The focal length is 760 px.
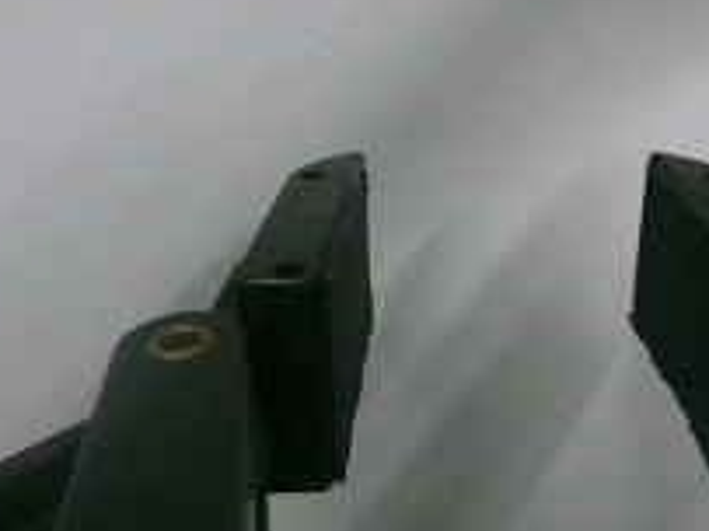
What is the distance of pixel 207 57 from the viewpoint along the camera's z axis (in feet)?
0.444

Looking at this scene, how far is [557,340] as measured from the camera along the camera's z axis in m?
0.118

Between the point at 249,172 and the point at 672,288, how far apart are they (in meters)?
0.071

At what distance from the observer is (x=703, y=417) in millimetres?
82

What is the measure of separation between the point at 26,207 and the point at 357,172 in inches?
2.32

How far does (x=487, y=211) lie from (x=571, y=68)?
0.032 metres

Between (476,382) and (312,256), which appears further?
(476,382)

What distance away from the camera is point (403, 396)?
0.383 feet

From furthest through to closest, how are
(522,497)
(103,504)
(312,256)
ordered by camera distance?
(522,497), (312,256), (103,504)

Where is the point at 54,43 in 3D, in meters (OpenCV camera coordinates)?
(-0.051, -0.038, 0.138)

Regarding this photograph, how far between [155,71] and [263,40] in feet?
0.063

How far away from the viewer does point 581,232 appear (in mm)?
123

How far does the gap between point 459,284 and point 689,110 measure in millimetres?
53

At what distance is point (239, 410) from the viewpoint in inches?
2.70

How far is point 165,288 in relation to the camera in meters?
0.124

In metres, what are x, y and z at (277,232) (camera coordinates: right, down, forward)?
(-0.008, -0.004, 0.088)

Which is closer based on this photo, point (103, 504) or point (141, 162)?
point (103, 504)

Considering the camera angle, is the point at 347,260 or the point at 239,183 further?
the point at 239,183

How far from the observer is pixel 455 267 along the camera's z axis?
0.401 ft

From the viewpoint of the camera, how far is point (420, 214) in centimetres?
12.5

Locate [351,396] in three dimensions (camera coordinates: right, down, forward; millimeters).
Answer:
(0, 16, 92)

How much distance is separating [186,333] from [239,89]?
0.212ft

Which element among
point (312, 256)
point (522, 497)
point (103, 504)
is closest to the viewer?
point (103, 504)
